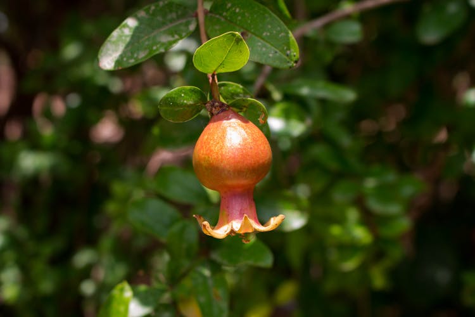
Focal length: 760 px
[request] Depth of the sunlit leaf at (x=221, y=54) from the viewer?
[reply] The camera sees the sunlit leaf at (x=221, y=54) at a depth of 28.6 centimetres.
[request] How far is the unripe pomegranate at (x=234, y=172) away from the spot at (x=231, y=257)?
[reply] From the unripe pomegranate at (x=234, y=172) to the spot at (x=231, y=257) it is 9.1 centimetres.
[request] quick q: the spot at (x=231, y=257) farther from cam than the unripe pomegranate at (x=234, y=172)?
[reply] Yep
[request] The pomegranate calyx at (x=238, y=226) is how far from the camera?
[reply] Along the camera's viewing axis, the pomegranate calyx at (x=238, y=226) is 28.1 centimetres out.
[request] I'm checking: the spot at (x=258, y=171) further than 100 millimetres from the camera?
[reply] Yep
